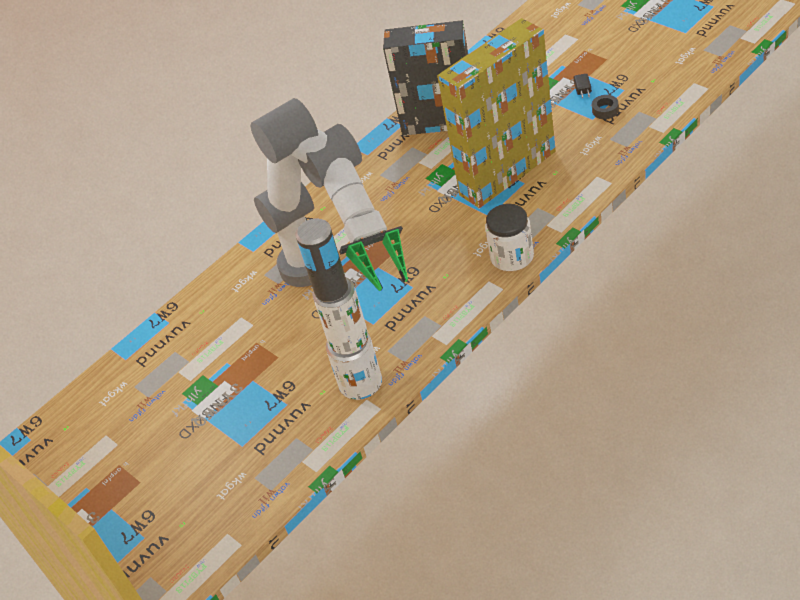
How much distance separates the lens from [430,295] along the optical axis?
2.15 m

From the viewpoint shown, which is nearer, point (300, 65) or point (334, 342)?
point (334, 342)

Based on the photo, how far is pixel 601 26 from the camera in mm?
2575

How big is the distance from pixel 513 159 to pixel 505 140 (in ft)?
0.19

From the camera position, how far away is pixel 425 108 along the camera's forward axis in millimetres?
2393

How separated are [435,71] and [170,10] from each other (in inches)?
78.04

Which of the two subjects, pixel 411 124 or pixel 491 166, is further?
pixel 411 124

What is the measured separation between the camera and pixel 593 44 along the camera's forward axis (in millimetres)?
2539

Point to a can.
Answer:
(356, 371)

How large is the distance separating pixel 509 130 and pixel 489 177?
0.309 feet

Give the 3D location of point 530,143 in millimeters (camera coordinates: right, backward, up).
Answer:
(243, -2273, 291)

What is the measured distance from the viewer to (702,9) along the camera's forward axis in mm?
2555

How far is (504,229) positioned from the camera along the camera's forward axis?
2.08 metres

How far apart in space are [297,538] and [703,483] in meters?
0.86

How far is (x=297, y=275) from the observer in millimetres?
2190

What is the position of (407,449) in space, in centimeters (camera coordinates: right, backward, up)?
(1.7, -270.9, -33.2)

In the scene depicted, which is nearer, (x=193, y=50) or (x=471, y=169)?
(x=471, y=169)

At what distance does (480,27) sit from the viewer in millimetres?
3697
